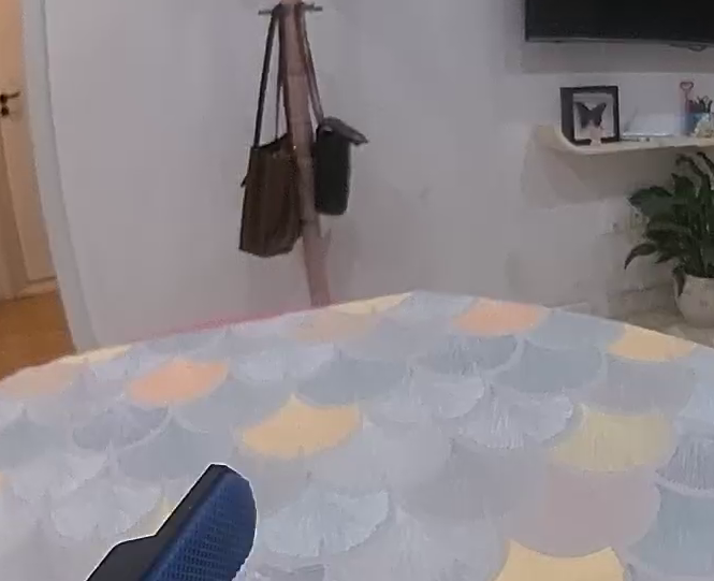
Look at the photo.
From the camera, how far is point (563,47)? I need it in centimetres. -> 173
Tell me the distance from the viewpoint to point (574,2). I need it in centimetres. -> 163
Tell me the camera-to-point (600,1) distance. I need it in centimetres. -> 164
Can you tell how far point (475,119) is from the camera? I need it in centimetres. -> 175
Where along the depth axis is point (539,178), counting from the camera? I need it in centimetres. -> 184
